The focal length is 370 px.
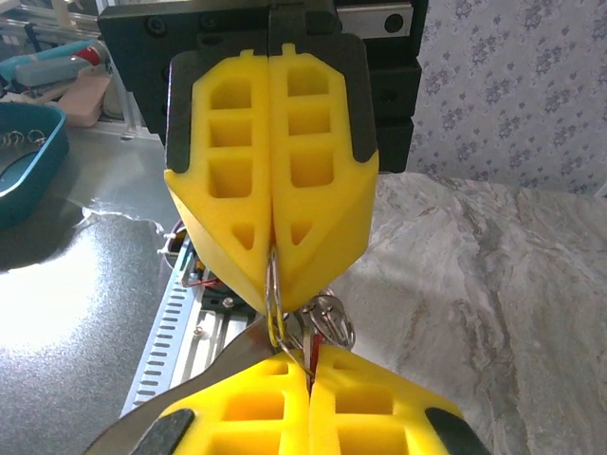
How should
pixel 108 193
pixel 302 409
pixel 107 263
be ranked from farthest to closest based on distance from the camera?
1. pixel 108 193
2. pixel 107 263
3. pixel 302 409

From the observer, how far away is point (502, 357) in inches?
18.40

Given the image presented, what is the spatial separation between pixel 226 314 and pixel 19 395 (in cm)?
22.0

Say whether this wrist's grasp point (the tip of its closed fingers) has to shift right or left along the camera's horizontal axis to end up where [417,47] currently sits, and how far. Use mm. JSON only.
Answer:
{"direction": "right", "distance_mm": 39}

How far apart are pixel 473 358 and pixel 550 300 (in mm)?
183

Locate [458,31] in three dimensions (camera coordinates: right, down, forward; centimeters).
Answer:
(25.2, -32.1, 60.0)

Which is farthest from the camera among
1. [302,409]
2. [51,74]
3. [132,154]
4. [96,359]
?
[51,74]

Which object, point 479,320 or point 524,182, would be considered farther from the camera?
point 524,182

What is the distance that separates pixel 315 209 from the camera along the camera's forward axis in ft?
0.270

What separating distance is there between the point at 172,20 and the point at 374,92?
0.070 m

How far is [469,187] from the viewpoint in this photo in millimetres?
722

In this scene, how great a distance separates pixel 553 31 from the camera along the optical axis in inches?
23.46

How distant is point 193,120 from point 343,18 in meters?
0.065

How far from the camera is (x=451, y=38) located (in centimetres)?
60.7

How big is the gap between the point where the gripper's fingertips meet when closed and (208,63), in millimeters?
84

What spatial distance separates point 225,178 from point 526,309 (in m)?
0.568

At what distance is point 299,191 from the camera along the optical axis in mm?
84

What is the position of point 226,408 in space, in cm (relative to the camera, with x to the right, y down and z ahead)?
(-1.5, 3.3, 6.8)

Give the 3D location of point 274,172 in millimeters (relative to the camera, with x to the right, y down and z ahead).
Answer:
(-7, -13, 85)

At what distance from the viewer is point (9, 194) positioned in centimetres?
47.5

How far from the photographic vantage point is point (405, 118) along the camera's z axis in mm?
141

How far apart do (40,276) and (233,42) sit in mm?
496

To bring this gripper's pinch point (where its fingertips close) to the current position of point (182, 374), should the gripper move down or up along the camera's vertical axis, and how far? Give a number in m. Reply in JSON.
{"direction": "down", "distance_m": 0.126}

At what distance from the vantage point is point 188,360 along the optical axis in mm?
417

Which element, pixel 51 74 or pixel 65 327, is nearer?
pixel 65 327

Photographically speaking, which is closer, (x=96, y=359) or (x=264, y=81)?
(x=264, y=81)

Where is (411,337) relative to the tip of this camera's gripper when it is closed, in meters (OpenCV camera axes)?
(0.135, 0.105, 0.379)
